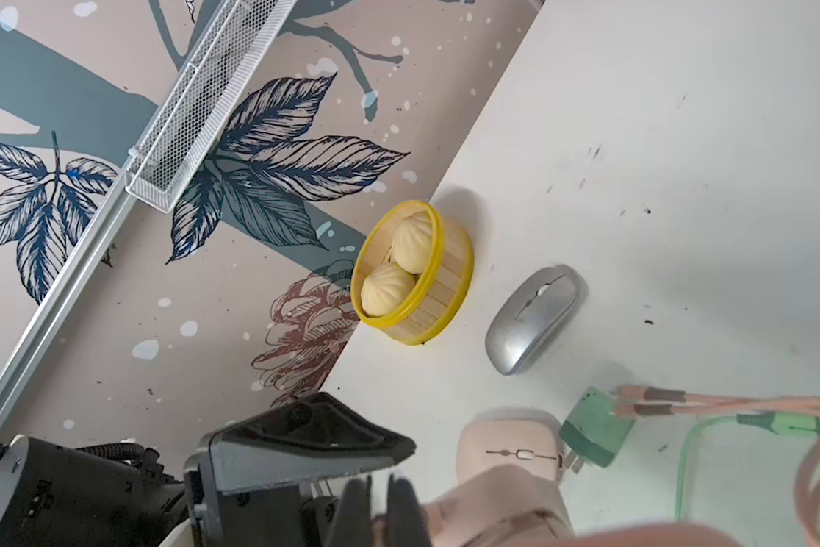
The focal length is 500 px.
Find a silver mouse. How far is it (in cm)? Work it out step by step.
Position in the image: (530, 317)
Opposite edges: (492, 363), (570, 268)
Size in the image = √((570 − 492)² + (363 − 268)²) = 123 px
Real size ≈ 11.6 cm
Distance = focal length × real size ÷ size in the image = 500 × 11.6 ÷ 123 = 47.2 cm
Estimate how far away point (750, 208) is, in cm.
38.9
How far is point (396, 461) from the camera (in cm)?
18.4
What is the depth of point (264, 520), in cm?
21.6
